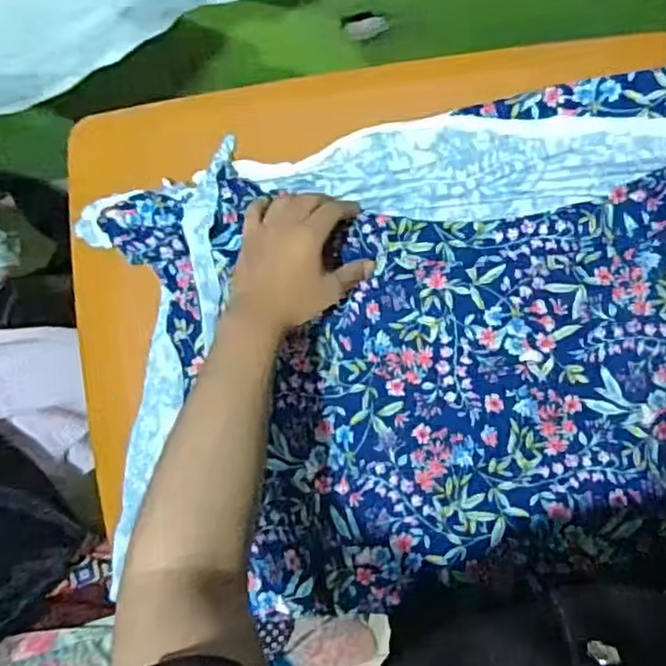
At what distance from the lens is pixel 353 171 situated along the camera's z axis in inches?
22.44

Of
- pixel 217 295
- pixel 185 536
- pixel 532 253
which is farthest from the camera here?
pixel 217 295

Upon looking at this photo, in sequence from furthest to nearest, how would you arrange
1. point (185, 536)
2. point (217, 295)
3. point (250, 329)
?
point (217, 295) > point (250, 329) > point (185, 536)

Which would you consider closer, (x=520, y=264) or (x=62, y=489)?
(x=520, y=264)

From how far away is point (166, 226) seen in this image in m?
0.605

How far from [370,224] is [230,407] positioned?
0.220m

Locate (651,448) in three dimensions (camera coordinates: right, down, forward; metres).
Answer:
(0.272, 0.099, 0.519)

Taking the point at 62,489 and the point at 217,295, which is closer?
the point at 217,295

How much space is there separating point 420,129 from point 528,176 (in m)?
0.102

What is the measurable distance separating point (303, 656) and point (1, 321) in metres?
0.840

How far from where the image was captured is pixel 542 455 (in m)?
0.549

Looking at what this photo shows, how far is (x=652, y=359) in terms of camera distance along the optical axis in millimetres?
517

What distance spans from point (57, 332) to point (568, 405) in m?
0.616

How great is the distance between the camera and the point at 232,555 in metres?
0.383

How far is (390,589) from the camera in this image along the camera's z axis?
0.576 meters

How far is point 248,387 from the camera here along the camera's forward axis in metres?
0.452

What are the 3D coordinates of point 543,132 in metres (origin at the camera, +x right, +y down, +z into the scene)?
(0.182, -0.172, 0.539)

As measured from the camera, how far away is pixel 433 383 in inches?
22.42

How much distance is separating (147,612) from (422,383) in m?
0.301

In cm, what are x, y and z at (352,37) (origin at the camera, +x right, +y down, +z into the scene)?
(3.1, -38.9, 86.7)

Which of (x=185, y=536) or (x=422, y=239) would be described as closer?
(x=185, y=536)

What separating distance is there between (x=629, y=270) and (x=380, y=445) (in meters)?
0.264

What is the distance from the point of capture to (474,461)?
56.1cm
